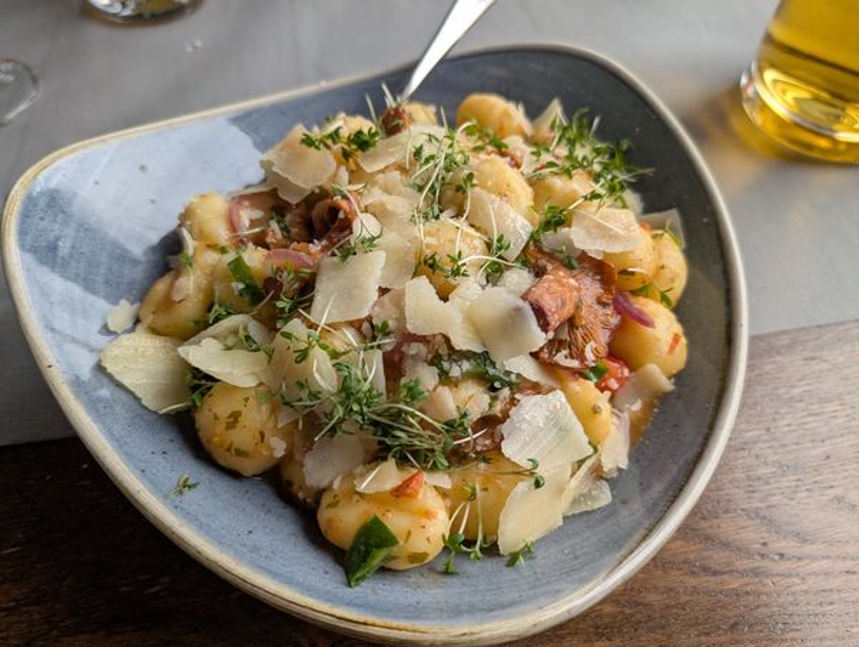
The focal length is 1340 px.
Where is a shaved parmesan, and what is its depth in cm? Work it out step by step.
Location: (544, 433)
Edges: (503, 424), (587, 441)
Size in the image = √((587 − 503)² + (441 − 424)²) = 86 px
Real size ≈ 2.6 cm
Distance from the camera = focal length × real size / size in the image = 1340 × 2.6 / 86 = 40.5 cm
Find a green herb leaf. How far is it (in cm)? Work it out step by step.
Location: (368, 550)
Edges: (350, 586), (384, 523)
Size in the image = √((384 − 350)² + (586 − 523)²) = 72 px
Real size ≈ 2.1 cm
Distance from the camera = focal length × real size / size in the image = 1340 × 2.1 / 72 = 39.1 cm
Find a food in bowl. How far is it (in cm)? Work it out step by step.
Location: (420, 327)
Edges: (102, 361), (682, 292)
Size in the image = √((682 − 102)² + (361 − 292)²) = 584 px
Real size ≈ 18.5 cm
Distance from the camera = focal length × real size / size in the image = 1340 × 18.5 / 584 = 42.4 cm
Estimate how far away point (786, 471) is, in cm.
46.4
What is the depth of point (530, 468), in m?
0.40
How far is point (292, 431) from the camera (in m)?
0.41
